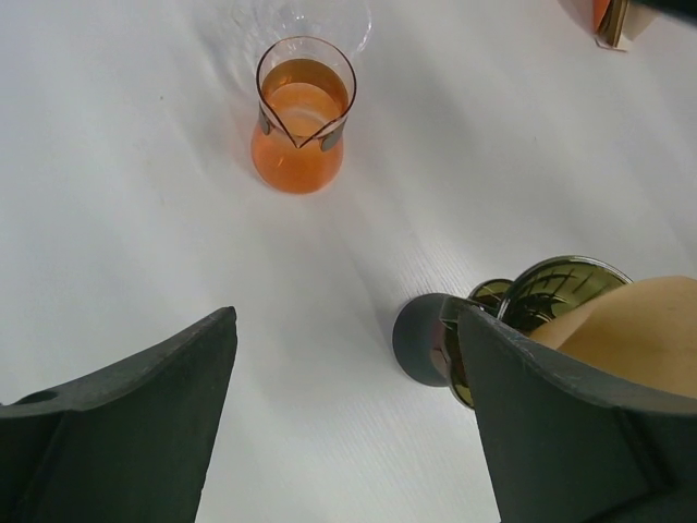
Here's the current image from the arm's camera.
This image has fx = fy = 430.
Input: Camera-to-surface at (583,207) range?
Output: The range from the camera to the surface at (583,207) is 47.5 centimeters.
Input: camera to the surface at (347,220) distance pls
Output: The surface at (347,220) sits 42.3 centimeters from the camera.
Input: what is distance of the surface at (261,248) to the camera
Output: Relative to the camera, the surface at (261,248) sits at a depth of 40.3 centimeters.
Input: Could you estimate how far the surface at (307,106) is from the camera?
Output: From where the picture was taken, the surface at (307,106) is about 33.7 centimeters away.
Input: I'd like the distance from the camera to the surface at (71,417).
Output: From the lens, the surface at (71,417) is about 6.2 centimeters away.
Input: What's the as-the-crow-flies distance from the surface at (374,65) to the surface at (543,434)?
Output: In the real scene, the surface at (374,65) and the surface at (543,434) are separated by 44.7 centimeters, point to point.
